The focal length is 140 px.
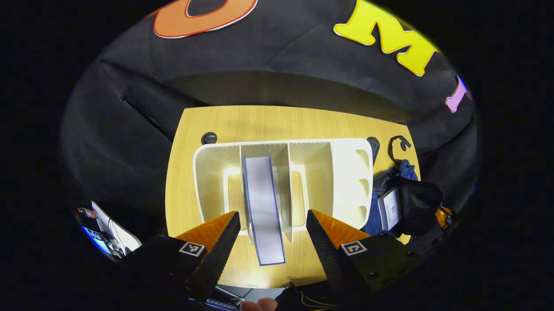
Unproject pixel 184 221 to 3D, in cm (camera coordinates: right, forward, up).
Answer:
(-26.9, 30.0, -21.9)

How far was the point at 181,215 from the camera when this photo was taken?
30.5cm

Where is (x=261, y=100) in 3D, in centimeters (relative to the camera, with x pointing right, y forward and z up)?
(-5.3, 44.6, 21.5)

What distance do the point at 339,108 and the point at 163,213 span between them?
103.3 cm

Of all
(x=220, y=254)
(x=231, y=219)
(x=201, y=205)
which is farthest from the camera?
(x=201, y=205)

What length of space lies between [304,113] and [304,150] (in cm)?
26.7

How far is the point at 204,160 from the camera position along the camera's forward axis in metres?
0.238

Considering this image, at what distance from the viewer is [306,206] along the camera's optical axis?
0.358m

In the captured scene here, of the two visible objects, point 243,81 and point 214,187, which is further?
point 243,81

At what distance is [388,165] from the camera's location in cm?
42.6

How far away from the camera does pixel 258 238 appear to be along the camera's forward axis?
13.4 cm

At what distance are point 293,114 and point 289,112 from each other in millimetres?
14

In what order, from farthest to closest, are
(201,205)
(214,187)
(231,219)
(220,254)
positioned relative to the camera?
(214,187)
(201,205)
(231,219)
(220,254)

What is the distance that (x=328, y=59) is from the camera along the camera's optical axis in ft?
0.843

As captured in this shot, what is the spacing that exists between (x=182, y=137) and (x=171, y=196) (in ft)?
0.733

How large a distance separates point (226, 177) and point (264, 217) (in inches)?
9.68

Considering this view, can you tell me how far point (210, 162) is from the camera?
258 mm

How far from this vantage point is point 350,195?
231 millimetres

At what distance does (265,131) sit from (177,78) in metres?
0.359

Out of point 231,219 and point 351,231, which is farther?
point 231,219

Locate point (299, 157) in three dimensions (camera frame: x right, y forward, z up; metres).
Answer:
(0.049, 0.309, -0.004)

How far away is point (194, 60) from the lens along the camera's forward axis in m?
0.241
